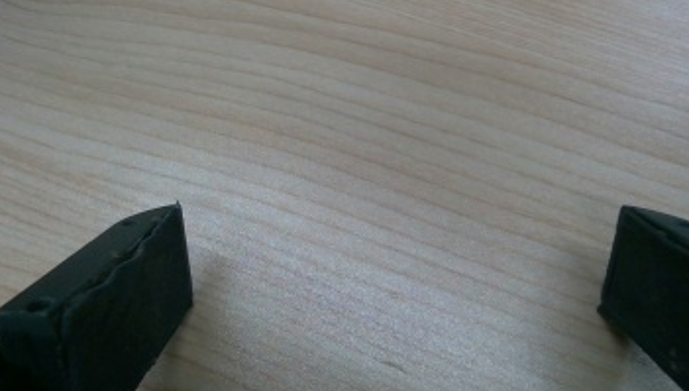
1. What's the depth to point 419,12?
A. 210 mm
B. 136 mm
B. 136 mm
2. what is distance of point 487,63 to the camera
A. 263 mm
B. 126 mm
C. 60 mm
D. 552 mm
B. 126 mm
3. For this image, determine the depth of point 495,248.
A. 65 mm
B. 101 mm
B. 101 mm
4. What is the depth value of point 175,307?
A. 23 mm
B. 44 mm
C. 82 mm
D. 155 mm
C. 82 mm
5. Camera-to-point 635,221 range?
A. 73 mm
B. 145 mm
A. 73 mm
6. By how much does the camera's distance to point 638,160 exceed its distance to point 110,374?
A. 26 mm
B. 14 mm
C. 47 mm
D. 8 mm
C. 47 mm
